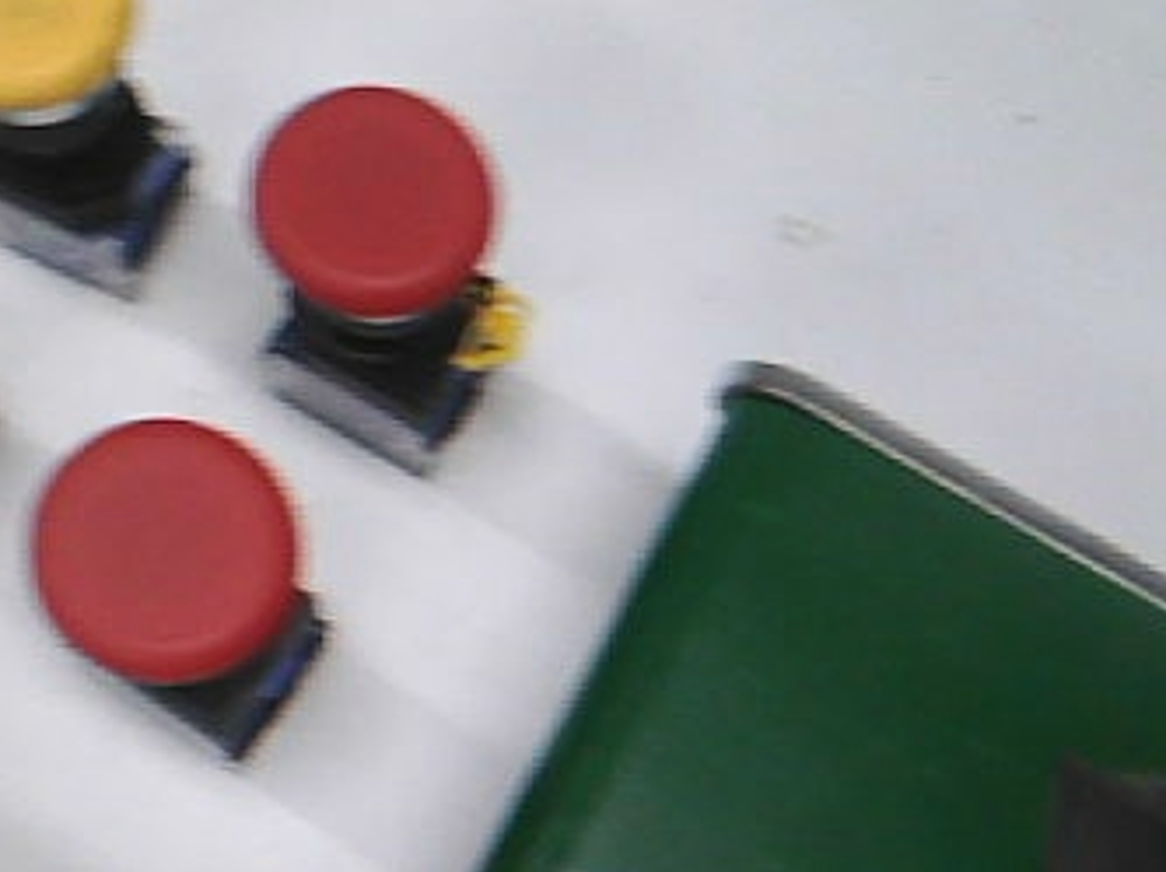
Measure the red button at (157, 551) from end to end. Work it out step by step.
True size ≈ 3.6 cm
Opposite edges: (33, 551), (295, 551)
Size in pixels = 295 - 33 = 262 px
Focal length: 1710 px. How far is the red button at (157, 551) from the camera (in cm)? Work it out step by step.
Depth = focal length * true size / size in pixels = 1710 * 3.6 / 262 = 23.5 cm
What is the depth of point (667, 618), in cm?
24.8
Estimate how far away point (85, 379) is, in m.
0.323
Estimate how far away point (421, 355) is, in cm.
28.8
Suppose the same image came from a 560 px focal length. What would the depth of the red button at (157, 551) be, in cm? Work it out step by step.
Depth = focal length * true size / size in pixels = 560 * 3.6 / 262 = 7.7 cm
